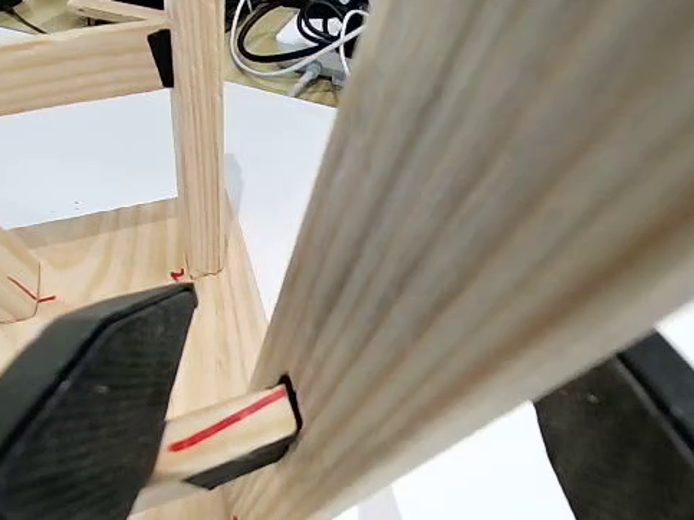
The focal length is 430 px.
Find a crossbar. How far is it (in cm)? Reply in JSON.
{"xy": [216, 440], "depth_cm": 8.4}
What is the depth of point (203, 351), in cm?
20.9
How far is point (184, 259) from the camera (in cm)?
23.7
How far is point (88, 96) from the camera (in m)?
0.170
